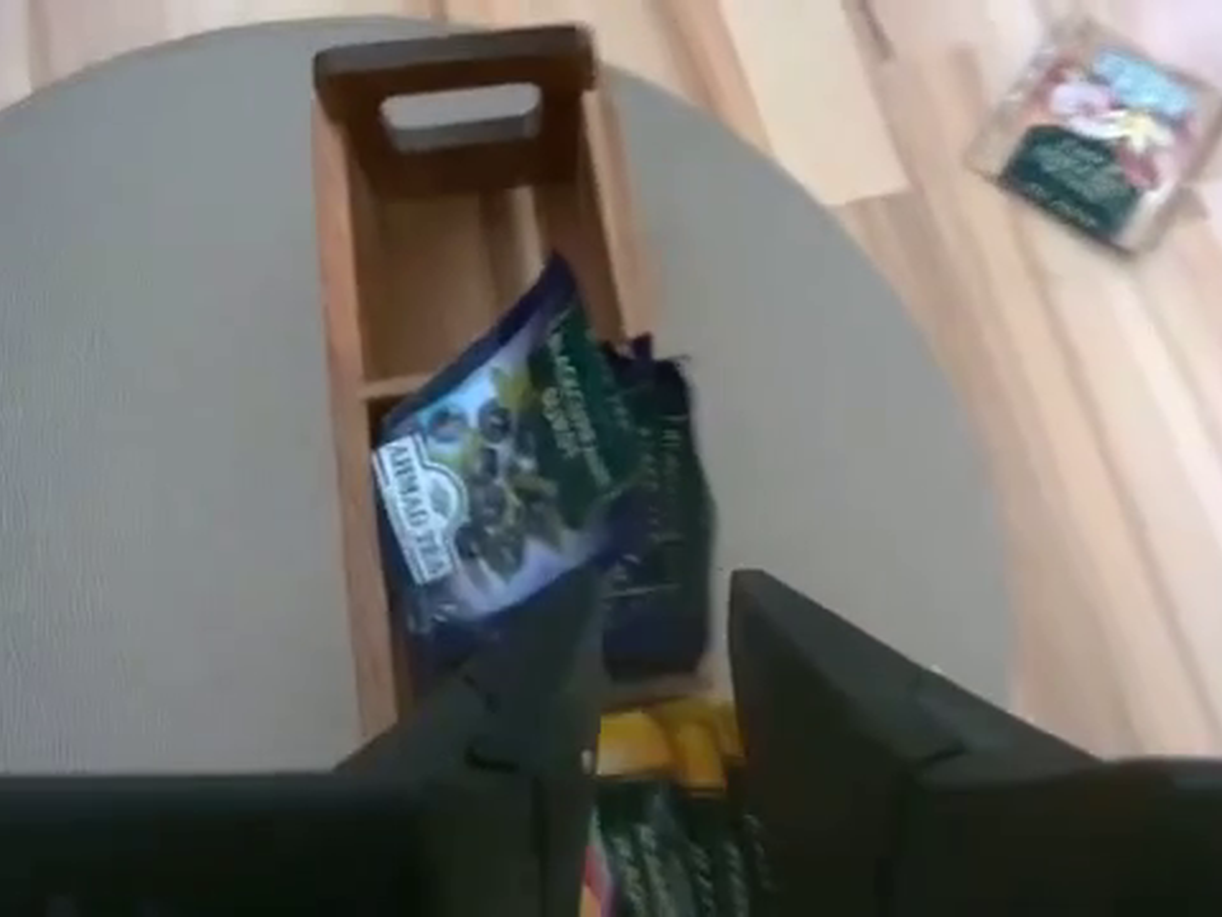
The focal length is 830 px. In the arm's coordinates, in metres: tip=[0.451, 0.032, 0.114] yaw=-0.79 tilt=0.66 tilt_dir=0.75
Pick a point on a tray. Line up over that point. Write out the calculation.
Tray: at (360, 304)
Going straight down, the gripper lands at: (644, 640)
Gap right in the picture: about -0.065 m
Gap up in the picture: about 0.082 m
Picture right, in the arm's axes = (cos(yaw), sin(yaw)) = (cos(-0.79), sin(-0.79)) = (0.704, -0.710)
Picture up, in the arm's axes = (-sin(yaw), cos(yaw)) = (0.710, 0.704)
Move = gap right * picture right + gap up * picture up = -0.065 * (0.704, -0.710) + 0.082 * (0.710, 0.704) = (0.012, 0.104) m
Goal = tip + move = (0.451, 0.032) + (0.012, 0.104) = (0.463, 0.136) m
Length of the move = sqrt(0.012^2 + 0.104^2) = 0.105 m
Lined up before the move (within 0.02 m)? 0.105 >= 0.02, so no
